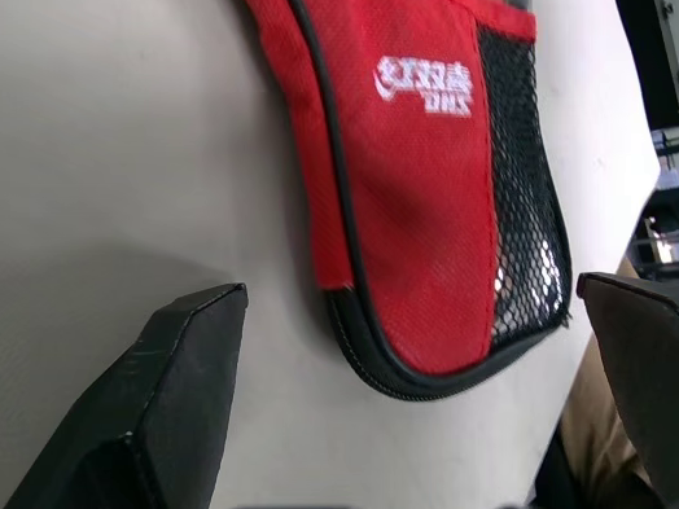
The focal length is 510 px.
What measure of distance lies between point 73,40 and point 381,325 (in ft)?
0.272

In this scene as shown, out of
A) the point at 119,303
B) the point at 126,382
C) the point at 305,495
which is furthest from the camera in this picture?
the point at 305,495

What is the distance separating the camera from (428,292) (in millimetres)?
127

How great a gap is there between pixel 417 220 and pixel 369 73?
3.8 centimetres

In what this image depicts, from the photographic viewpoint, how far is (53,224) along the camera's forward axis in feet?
0.288

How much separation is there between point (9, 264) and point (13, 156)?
0.059ft

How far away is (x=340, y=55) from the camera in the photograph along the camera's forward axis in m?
0.118

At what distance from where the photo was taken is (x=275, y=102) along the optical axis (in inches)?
4.83

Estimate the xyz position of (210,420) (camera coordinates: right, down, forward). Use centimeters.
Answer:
(-1.9, 2.5, 7.8)

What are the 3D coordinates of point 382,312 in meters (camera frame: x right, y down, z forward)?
(0.010, 0.013, 0.116)

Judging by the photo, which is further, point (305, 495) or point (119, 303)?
point (305, 495)

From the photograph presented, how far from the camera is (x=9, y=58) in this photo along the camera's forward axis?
0.085 metres

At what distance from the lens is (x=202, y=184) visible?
0.107 metres

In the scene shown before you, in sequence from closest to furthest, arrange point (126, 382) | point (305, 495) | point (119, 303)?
point (126, 382) < point (119, 303) < point (305, 495)

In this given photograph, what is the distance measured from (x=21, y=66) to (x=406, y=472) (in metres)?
0.130

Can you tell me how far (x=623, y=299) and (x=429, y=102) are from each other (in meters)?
0.076

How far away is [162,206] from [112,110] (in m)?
0.020

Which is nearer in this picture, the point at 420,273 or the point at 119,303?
the point at 119,303

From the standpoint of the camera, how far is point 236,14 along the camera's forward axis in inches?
4.59

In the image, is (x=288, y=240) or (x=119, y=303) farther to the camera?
(x=288, y=240)

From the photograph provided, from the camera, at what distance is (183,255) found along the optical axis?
0.103 metres

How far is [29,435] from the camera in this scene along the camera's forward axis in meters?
0.082

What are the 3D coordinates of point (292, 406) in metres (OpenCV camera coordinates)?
(-0.011, 0.035, 0.118)
